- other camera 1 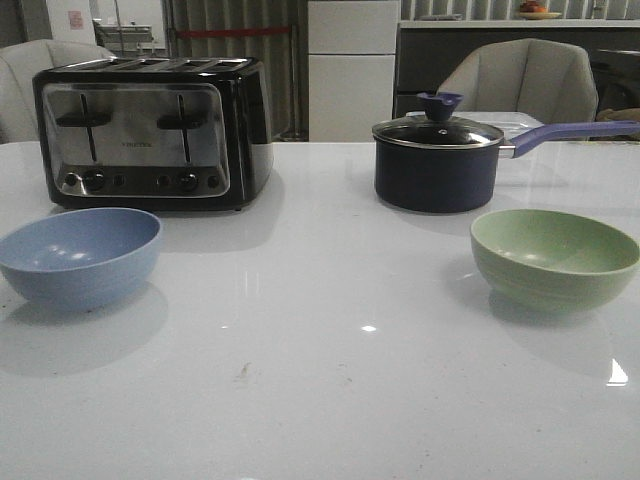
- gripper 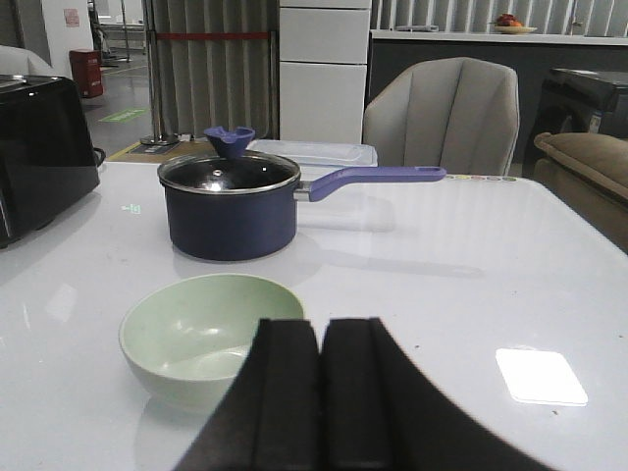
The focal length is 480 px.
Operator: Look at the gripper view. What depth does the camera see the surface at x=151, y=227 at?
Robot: ~0.660 m.
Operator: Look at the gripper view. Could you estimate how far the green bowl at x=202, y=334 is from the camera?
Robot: ~0.435 m.
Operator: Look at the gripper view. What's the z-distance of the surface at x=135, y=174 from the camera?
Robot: ~0.874 m.
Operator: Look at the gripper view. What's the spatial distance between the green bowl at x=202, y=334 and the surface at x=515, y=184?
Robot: ~0.646 m.
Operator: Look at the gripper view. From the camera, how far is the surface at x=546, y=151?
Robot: ~1.655 m.
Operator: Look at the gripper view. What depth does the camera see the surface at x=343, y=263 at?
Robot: ~0.571 m.
